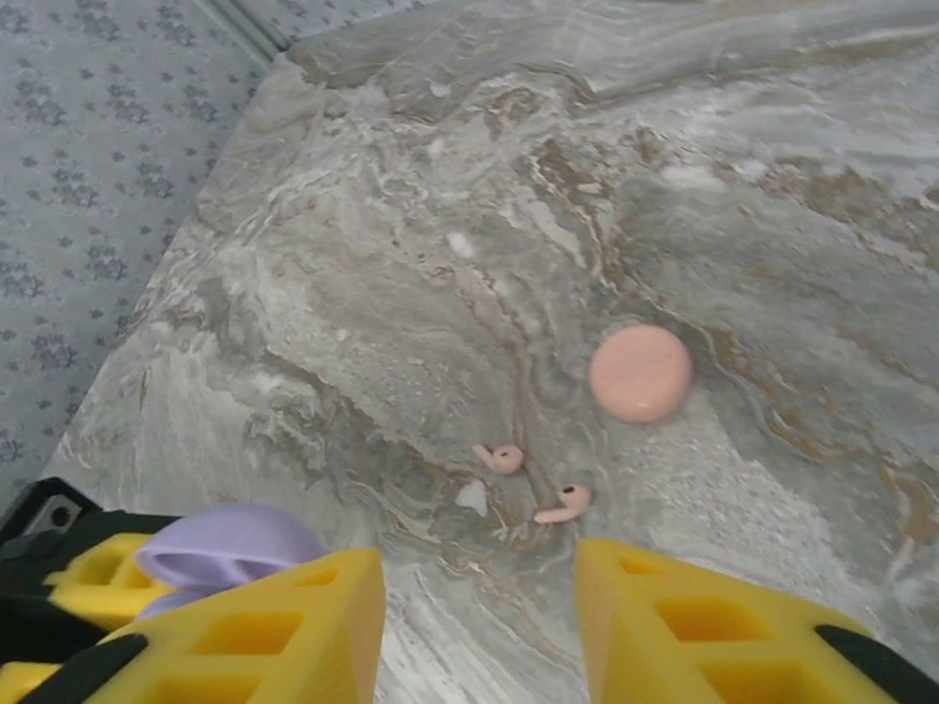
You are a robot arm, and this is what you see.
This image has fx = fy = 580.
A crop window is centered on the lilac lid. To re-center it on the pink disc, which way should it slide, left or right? Right
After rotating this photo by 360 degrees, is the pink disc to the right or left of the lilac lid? Right
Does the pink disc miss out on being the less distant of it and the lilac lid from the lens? Yes
